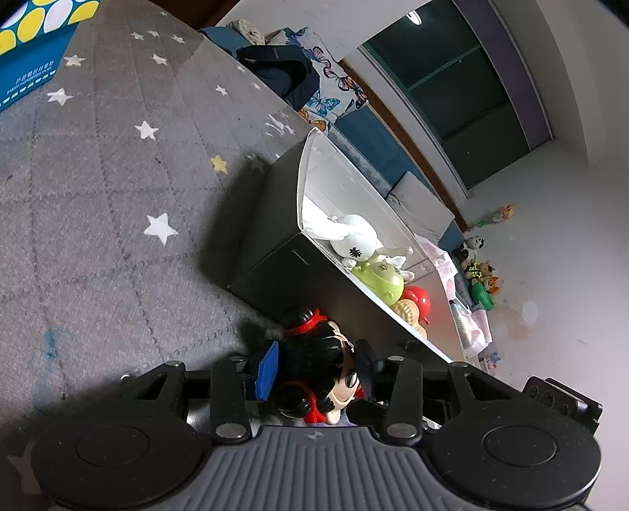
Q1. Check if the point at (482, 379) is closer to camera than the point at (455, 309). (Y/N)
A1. Y

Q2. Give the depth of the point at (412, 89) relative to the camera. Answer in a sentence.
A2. The range from the camera to the point at (412, 89) is 2.20 m.

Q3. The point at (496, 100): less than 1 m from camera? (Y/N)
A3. N

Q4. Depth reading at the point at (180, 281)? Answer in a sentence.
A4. The distance between the lens and the point at (180, 281) is 0.16 m.

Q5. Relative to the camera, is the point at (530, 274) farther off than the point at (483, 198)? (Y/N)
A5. N

